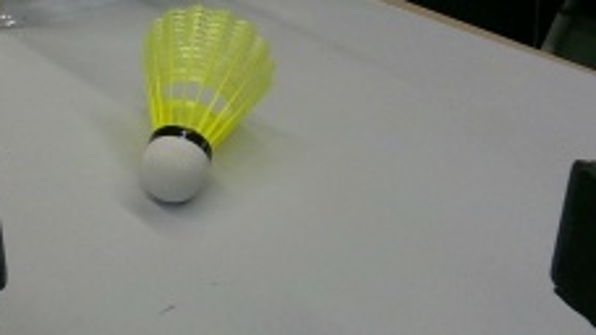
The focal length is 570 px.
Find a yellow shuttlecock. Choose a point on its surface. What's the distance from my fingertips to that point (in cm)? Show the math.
Where the fingertips would meet: pixel (274, 176), depth ≈ 11.2 cm
Yellow shuttlecock: pixel (207, 61), depth ≈ 23.9 cm
Forward = object depth − fingertip depth = 23.9 − 11.2 = 12.7 cm
Right of the fingertips ≈ -1.8 cm
Down from the fingertips ≈ -4.1 cm
Total distance = √(forward² + right² + down²) = √(12.7² + (-1.8)² + (-4.1)²) = 13.5 cm
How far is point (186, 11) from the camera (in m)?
0.247
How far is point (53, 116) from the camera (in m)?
0.270
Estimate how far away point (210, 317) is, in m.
0.184
